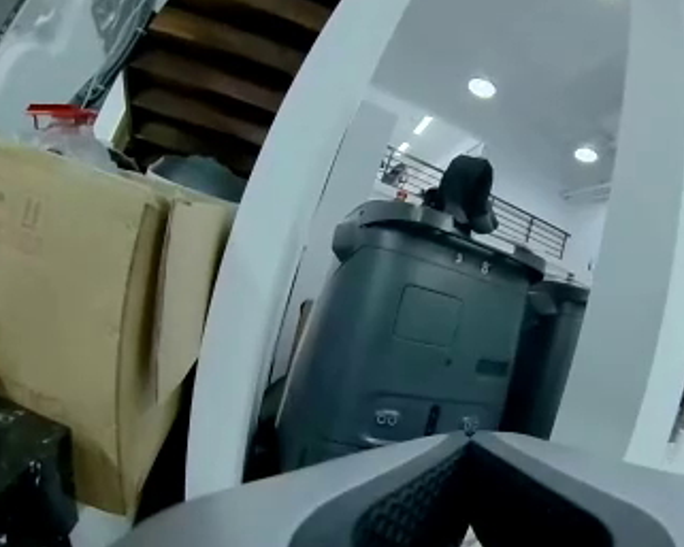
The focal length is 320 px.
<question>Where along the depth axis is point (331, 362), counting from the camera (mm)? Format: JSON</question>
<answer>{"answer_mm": 746}</answer>
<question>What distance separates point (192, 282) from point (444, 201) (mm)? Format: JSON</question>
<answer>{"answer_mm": 585}</answer>
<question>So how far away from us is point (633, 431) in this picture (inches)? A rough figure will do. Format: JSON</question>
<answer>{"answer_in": 18}</answer>
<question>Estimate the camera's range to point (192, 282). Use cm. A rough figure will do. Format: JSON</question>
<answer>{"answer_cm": 49}</answer>
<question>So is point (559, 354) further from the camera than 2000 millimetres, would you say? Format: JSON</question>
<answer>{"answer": false}</answer>
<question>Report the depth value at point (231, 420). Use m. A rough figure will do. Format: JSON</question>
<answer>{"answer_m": 0.59}</answer>
